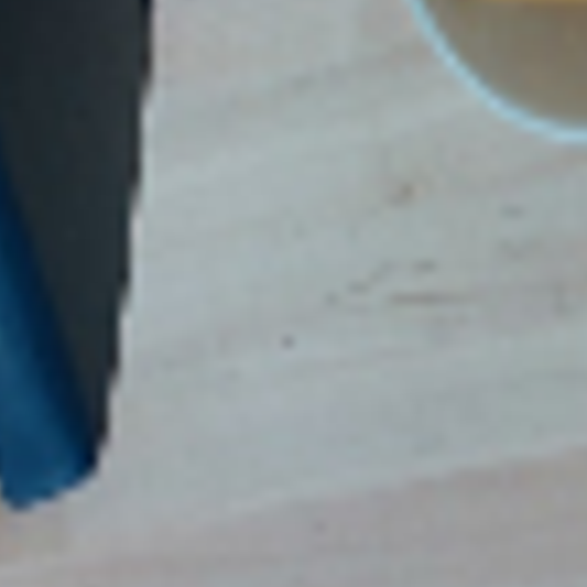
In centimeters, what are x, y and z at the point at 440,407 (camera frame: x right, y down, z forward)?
(4.0, 2.4, 37.1)

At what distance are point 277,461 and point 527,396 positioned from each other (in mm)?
70

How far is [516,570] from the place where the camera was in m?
0.389

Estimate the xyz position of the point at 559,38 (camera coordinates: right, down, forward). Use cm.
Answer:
(5.9, -4.2, 29.2)

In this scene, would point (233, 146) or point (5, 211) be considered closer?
point (5, 211)

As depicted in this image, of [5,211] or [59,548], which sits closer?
[5,211]

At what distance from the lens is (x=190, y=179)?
0.346 m

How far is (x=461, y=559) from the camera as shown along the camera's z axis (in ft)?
1.271

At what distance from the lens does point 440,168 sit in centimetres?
34.1

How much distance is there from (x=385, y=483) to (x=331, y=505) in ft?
0.053

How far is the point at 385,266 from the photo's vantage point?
1.165 feet

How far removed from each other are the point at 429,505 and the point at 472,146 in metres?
0.084

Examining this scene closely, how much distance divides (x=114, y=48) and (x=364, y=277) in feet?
0.382

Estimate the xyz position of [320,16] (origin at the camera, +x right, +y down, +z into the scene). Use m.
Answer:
(0.007, -0.051, 0.328)

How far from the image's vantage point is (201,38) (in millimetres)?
331

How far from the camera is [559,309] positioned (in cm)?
36.0

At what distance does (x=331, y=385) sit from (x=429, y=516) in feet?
0.138

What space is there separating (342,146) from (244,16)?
36 millimetres

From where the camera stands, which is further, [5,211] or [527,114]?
[527,114]

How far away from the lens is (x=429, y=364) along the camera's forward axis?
1.201 ft

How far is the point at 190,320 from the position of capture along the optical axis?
0.361m
